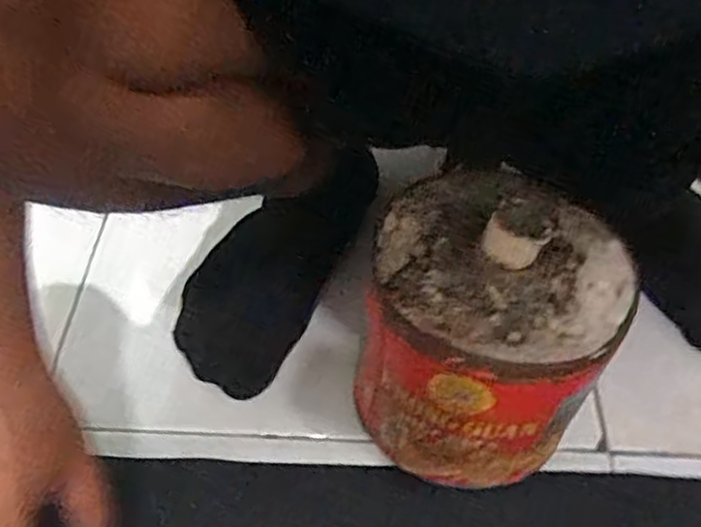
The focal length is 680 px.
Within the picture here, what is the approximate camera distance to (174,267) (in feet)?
1.823

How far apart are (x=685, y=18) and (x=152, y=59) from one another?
292mm

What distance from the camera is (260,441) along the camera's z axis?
475mm

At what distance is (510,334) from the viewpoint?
0.350 meters

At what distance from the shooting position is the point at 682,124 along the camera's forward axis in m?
0.387

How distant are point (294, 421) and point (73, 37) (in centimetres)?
30.7

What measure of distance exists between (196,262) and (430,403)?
0.842 feet

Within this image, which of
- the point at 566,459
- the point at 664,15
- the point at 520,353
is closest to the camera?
the point at 520,353

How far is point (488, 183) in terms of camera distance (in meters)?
0.414

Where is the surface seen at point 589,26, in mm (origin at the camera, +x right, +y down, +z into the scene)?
(142, -141, 407)

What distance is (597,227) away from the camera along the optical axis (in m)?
0.402

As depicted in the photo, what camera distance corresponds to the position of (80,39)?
24.4 cm

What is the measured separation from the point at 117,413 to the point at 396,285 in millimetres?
234

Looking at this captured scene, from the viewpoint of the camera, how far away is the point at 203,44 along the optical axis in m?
0.266

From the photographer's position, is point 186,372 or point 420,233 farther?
point 186,372

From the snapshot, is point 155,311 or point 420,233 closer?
point 420,233

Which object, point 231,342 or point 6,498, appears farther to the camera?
point 231,342

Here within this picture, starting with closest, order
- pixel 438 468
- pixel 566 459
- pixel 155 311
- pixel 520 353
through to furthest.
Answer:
pixel 520 353 → pixel 438 468 → pixel 566 459 → pixel 155 311

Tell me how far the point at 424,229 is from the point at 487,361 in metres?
0.086

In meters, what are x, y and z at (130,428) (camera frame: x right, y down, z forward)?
(-0.151, 0.113, 0.467)

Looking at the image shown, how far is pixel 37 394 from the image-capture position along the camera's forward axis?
37.1 cm

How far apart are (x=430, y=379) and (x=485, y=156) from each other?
15.6 centimetres

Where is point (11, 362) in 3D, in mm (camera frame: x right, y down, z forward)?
(-181, 53, 364)
